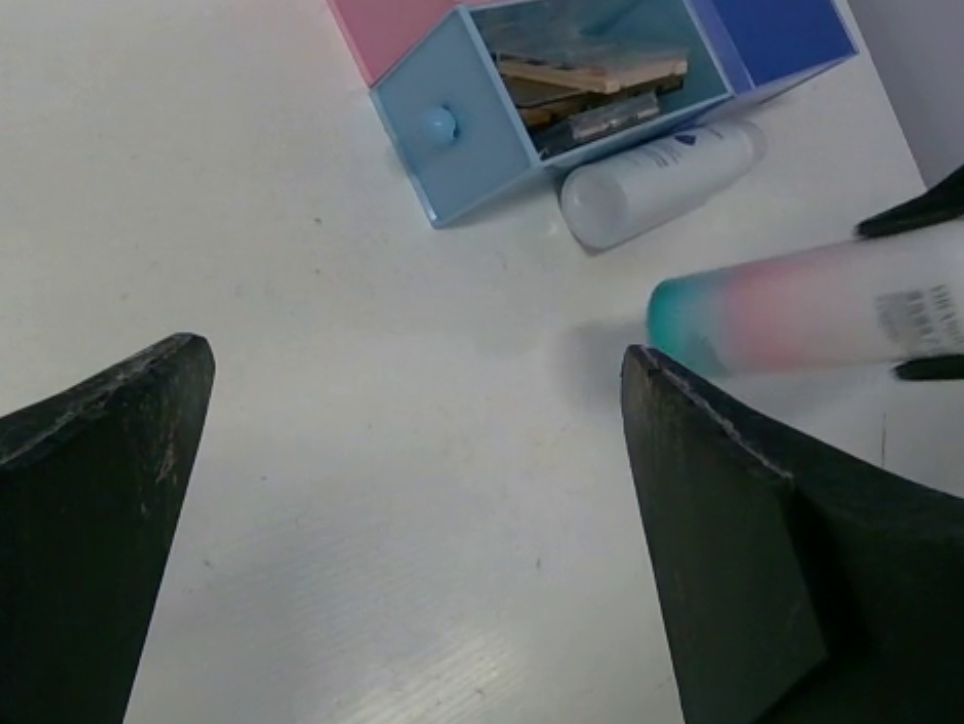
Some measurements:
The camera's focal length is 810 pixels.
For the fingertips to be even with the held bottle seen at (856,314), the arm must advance 0.079 metres.
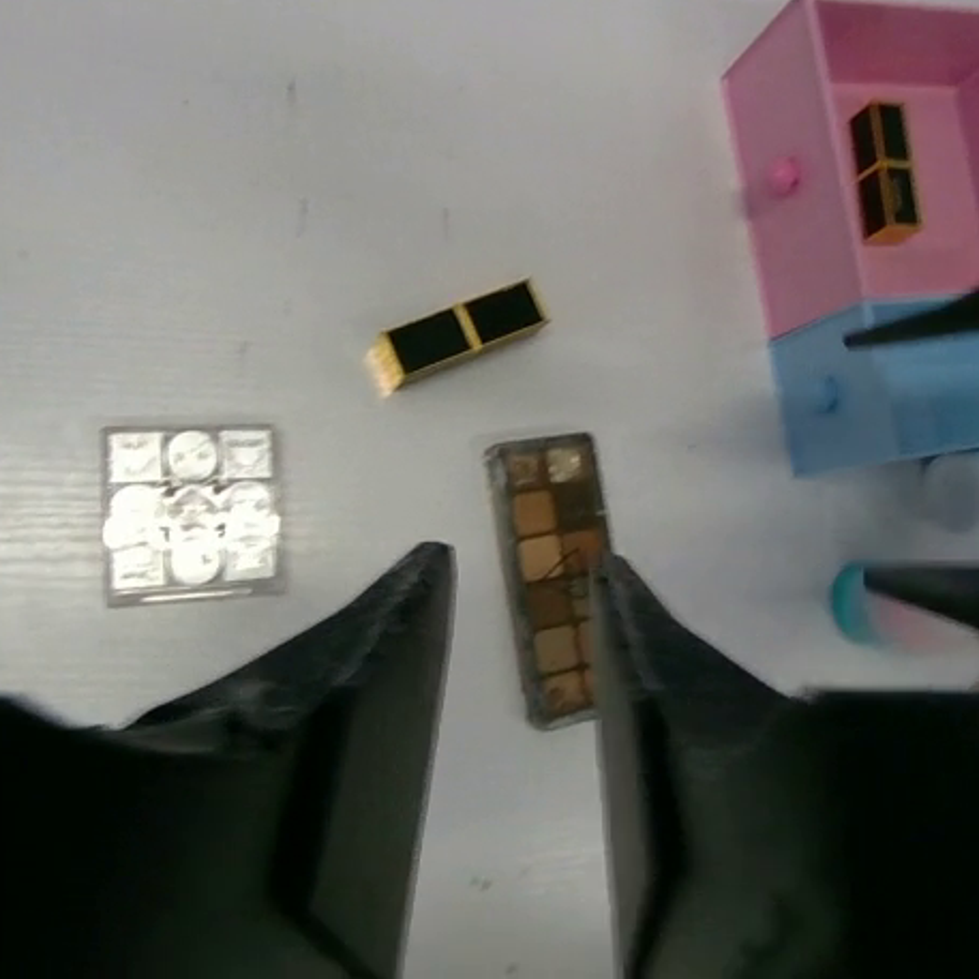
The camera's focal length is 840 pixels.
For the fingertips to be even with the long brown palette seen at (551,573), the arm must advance 0.127 metres.
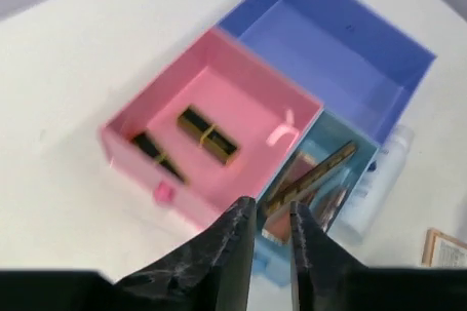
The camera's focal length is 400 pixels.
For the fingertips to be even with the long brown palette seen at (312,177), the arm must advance 0.159 metres.
